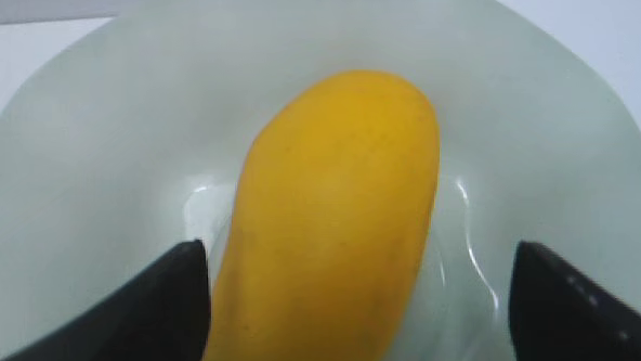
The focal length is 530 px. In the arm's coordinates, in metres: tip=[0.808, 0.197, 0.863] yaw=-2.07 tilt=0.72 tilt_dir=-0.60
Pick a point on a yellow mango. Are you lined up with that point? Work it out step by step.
Yellow mango: pixel (337, 222)
Spot straight below the gripper: (347, 302)
Offset right in the image ≈ -0.003 m
Offset up in the image ≈ 0.022 m
Image right, in the arm's axes = (cos(yaw), sin(yaw)) = (cos(-2.07), sin(-2.07)) = (-0.479, -0.878)
Image up, in the arm's axes = (-sin(yaw), cos(yaw)) = (0.878, -0.479)
Move = offset right × image right + offset up × image up = -0.003 × (-0.479, -0.878) + 0.022 × (0.878, -0.479) = (0.021, -0.008) m
Goal = tip + move = (0.808, 0.197) + (0.021, -0.008) = (0.829, 0.189) m
Distance to move = √(0.021² + (-0.008)²) = 0.022 m
Lined up (within 0.02 m)? 0.022 ≥ 0.02, so no
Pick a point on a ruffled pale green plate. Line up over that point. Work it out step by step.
Ruffled pale green plate: pixel (541, 113)
Spot straight below the gripper: (347, 302)
Offset right in the image ≈ 0.066 m
Offset up in the image ≈ 0.061 m
Image right, in the arm's axes = (cos(yaw), sin(yaw)) = (cos(-2.07), sin(-2.07)) = (-0.479, -0.878)
Image up, in the arm's axes = (-sin(yaw), cos(yaw)) = (0.878, -0.479)
Move = offset right × image right + offset up × image up = 0.066 × (-0.479, -0.878) + 0.061 × (0.878, -0.479) = (0.022, -0.087) m
Goal = tip + move = (0.808, 0.197) + (0.022, -0.087) = (0.830, 0.110) m
Distance to move = √(0.022² + (-0.087)²) = 0.090 m
Lined up already (within 0.02 m)? 0.090 ≥ 0.02, so no
